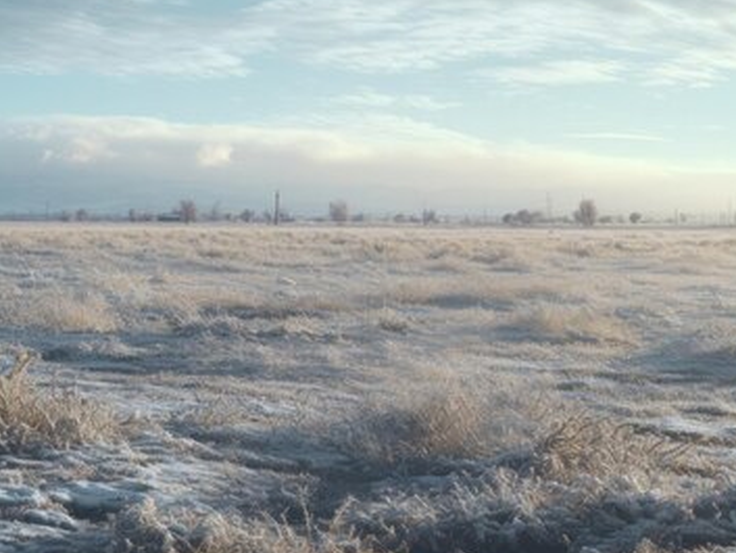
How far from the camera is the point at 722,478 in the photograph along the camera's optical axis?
693 centimetres

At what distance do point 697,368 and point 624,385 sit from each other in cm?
204

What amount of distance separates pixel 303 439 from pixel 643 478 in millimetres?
2969

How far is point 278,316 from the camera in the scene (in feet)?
62.5

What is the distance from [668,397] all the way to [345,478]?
17.1ft

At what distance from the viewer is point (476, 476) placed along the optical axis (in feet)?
24.0

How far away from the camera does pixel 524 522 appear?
6.09 metres

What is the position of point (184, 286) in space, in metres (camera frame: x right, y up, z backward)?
(-4.51, -0.25, -25.45)

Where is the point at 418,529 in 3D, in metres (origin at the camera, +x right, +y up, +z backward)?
(0.30, -1.51, -6.09)

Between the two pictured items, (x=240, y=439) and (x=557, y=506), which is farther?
(x=240, y=439)

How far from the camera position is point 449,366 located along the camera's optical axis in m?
13.1

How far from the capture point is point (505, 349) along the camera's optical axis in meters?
15.5

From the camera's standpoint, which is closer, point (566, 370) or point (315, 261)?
point (566, 370)

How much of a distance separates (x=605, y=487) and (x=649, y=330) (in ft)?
38.5

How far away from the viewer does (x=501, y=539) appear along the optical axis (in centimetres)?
603

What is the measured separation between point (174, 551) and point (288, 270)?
28.0 m

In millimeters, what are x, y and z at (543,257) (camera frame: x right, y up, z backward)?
(7597, 805, -43312)

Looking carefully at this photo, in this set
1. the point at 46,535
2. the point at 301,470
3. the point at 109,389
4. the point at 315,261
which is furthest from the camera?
the point at 315,261

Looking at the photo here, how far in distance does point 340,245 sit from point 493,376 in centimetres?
3896

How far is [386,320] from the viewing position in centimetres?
1771

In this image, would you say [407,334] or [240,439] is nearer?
[240,439]

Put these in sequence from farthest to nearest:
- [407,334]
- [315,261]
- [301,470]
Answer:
1. [315,261]
2. [407,334]
3. [301,470]

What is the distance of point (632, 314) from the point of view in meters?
19.7
